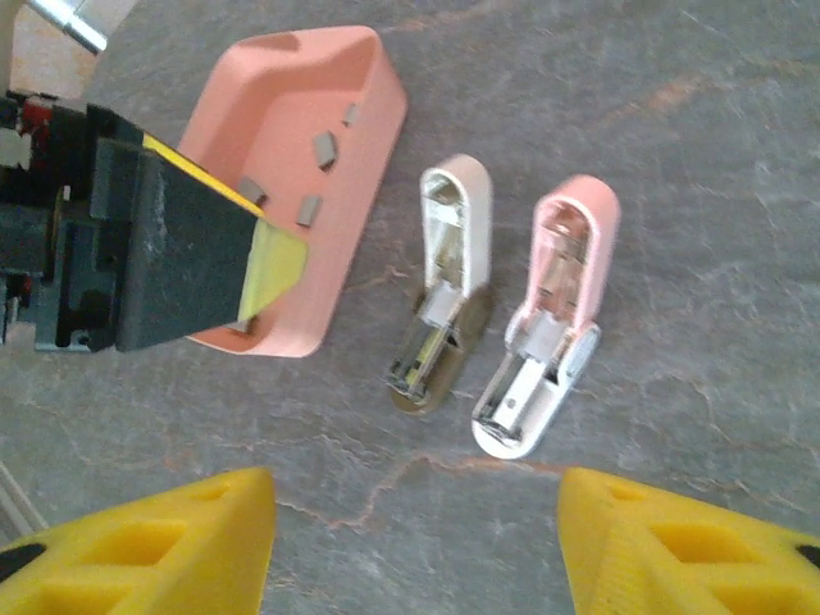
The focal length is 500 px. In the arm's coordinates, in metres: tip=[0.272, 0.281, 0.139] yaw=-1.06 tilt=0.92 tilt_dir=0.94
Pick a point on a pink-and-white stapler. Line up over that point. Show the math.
Pink-and-white stapler: pixel (551, 309)
Going straight down, the gripper lands at: (565, 489)
Error right in the image ≈ 0.007 m, ignoring height (the point only appears left of the landing spot because of the viewpoint)
Error up in the image ≈ 0.066 m
Image right, in the arm's axes = (cos(yaw), sin(yaw)) = (cos(-1.06), sin(-1.06)) = (0.489, -0.872)
Image up, in the arm's axes = (-sin(yaw), cos(yaw)) = (0.872, 0.489)
Move = error right × image right + error up × image up = 0.007 × (0.489, -0.872) + 0.066 × (0.872, 0.489) = (0.061, 0.026) m
New position = tip + move = (0.272, 0.281) + (0.061, 0.026) = (0.333, 0.307) m
Distance to move = √(0.061² + 0.026²) = 0.066 m
Lined up already (within 0.02 m)? 0.066 ≥ 0.02, so no
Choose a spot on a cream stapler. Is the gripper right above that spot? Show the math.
Cream stapler: pixel (442, 283)
Going straight down, the gripper lands at: (565, 489)
Error right in the image ≈ -0.039 m
Error up in the image ≈ 0.085 m
Image right, in the arm's axes = (cos(yaw), sin(yaw)) = (cos(-1.06), sin(-1.06)) = (0.489, -0.872)
Image up, in the arm's axes = (-sin(yaw), cos(yaw)) = (0.872, 0.489)
Move = error right × image right + error up × image up = -0.039 × (0.489, -0.872) + 0.085 × (0.872, 0.489) = (0.055, 0.076) m
New position = tip + move = (0.272, 0.281) + (0.055, 0.076) = (0.327, 0.357) m
Distance to move = √(0.055² + 0.076²) = 0.094 m
Lined up (within 0.02 m)? 0.094 ≥ 0.02, so no
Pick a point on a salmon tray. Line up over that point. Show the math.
Salmon tray: pixel (373, 142)
Going straight down, the gripper lands at: (565, 489)
Error right in the image ≈ -0.076 m
Error up in the image ≈ 0.172 m
Image right, in the arm's axes = (cos(yaw), sin(yaw)) = (cos(-1.06), sin(-1.06)) = (0.489, -0.872)
Image up, in the arm's axes = (-sin(yaw), cos(yaw)) = (0.872, 0.489)
Move = error right × image right + error up × image up = -0.076 × (0.489, -0.872) + 0.172 × (0.872, 0.489) = (0.113, 0.150) m
New position = tip + move = (0.272, 0.281) + (0.113, 0.150) = (0.385, 0.431) m
Distance to move = √(0.113² + 0.150²) = 0.188 m
Lined up already (within 0.02 m)? 0.188 ≥ 0.02, so no
